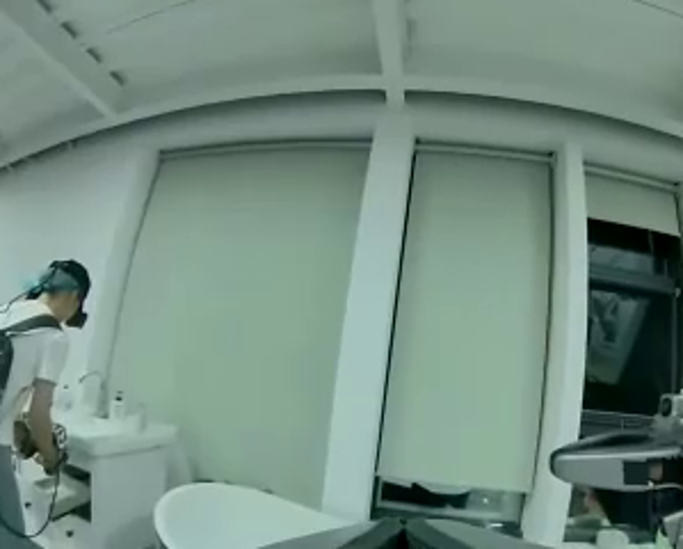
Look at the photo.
Q1. Of the surface at (549,481) and the surface at (631,291), which lies nearer to the camera?
A) the surface at (549,481)
B) the surface at (631,291)
A1. A)

Q2. The surface at (535,271): less than 1.2 m from camera?
A) No
B) Yes
A2. A)

Q3. How far is the surface at (211,476) from me, looking through this camera?
A) 15.14 m
B) 3.48 m
C) 1.67 m
D) 7.26 m
A3. C)

Q4. Which is closer to where the photo was taken from, the surface at (515,191) or the surface at (311,186)?
A) the surface at (311,186)
B) the surface at (515,191)
A4. B)

Q5. Give the 3D distance separating the surface at (211,476) and the surface at (188,547).
A) 0.92 m
B) 1.85 m
C) 3.71 m
A5. A)

Q6. How far away does the surface at (188,547) sit from the point where this was shot?
A) 0.83 m
B) 0.43 m
C) 1.60 m
A6. A)

